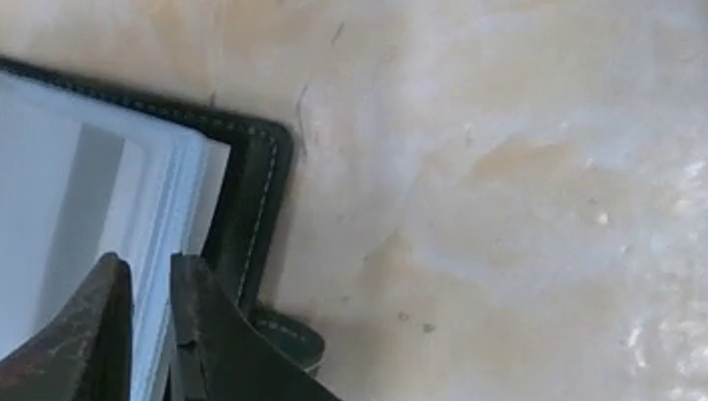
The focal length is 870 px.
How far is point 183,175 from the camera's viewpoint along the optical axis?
0.190 metres

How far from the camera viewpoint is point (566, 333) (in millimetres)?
192

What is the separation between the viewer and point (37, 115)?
194 mm

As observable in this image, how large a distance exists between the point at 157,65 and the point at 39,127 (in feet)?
0.104

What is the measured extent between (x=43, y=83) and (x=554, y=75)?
4.50 inches

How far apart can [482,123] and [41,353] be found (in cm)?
11.9

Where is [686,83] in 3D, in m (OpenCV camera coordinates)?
(0.064, -0.023, 0.185)

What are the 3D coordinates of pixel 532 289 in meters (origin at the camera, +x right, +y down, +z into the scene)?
(0.036, 0.018, 0.192)

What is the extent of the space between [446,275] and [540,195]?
0.084 feet

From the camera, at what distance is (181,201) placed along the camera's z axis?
191 millimetres

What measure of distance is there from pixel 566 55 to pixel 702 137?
0.099 ft

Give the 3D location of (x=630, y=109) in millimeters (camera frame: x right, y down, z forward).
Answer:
(54, -19, 187)

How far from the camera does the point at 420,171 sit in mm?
193

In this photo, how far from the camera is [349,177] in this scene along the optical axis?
0.195 m

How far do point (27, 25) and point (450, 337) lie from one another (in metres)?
0.123

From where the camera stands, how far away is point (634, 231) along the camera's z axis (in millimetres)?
189

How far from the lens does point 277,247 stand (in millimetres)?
198

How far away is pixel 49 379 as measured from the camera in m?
0.087
